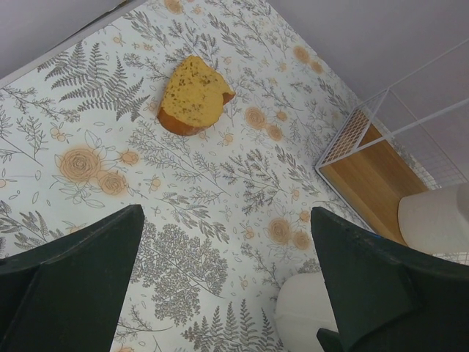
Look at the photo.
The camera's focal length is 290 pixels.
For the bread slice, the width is 8.2cm.
